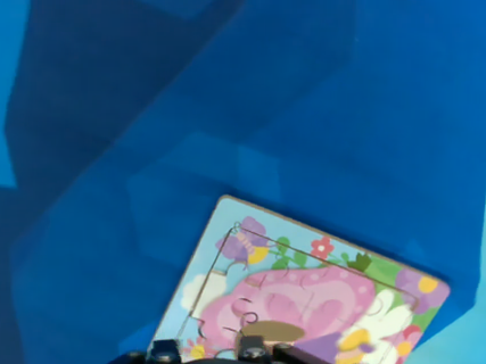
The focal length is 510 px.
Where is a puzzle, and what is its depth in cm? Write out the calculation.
Position in the image: (282, 283)
Edges: (186, 269), (406, 357)
Apparent size = sqrt((406 - 186)**2 + (357 - 269)**2) = 237 px
Actual size ~ 14.9 cm
Depth = focal length * actual size / apparent size = 510 * 14.9 / 237 = 32.1 cm
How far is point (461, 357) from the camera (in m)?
0.327
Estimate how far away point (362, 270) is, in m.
0.296
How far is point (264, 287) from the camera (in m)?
0.297
